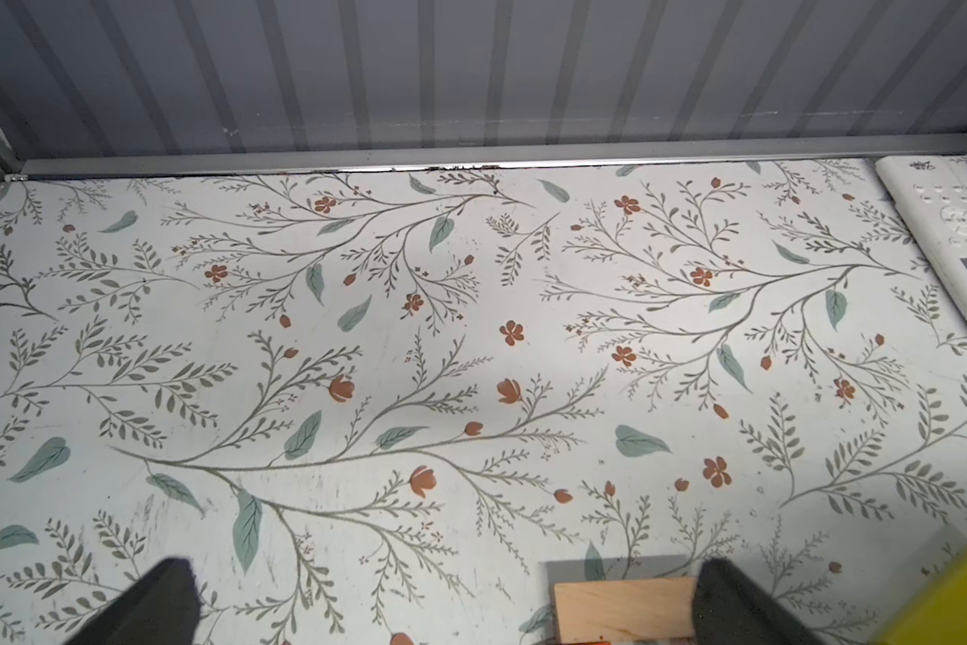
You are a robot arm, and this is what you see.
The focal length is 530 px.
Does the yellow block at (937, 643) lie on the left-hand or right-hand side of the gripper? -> Right
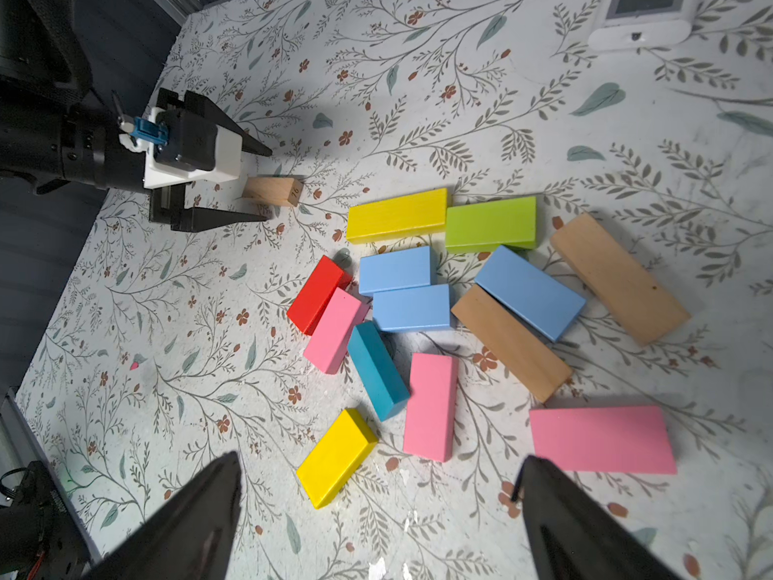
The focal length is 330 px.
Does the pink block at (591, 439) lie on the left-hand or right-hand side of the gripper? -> Right
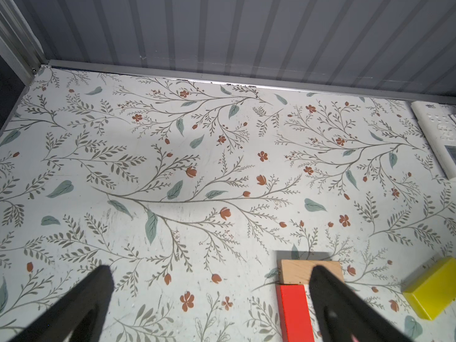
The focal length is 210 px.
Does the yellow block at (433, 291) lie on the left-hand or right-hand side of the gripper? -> Right
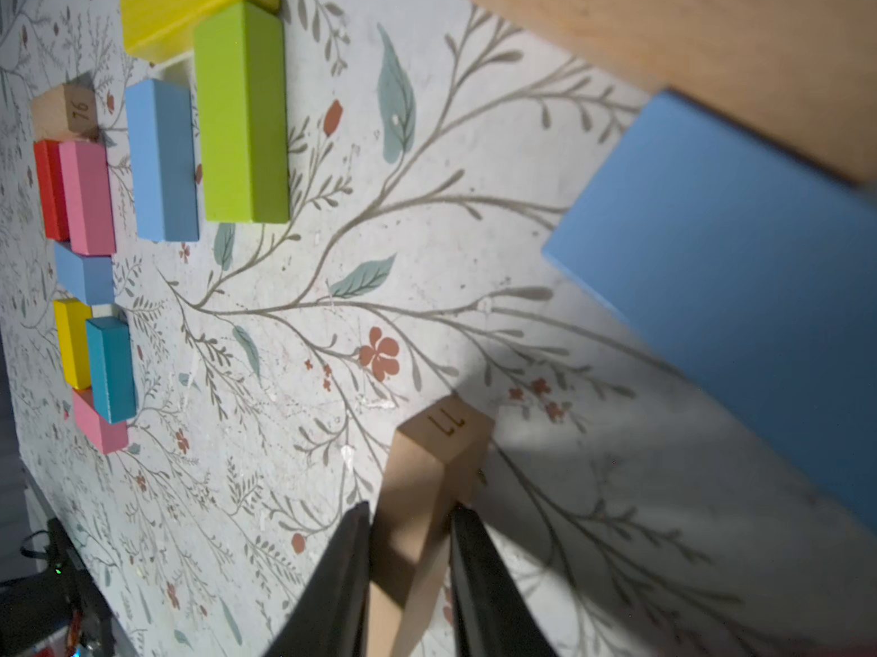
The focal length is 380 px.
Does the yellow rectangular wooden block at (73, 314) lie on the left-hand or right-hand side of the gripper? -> Left
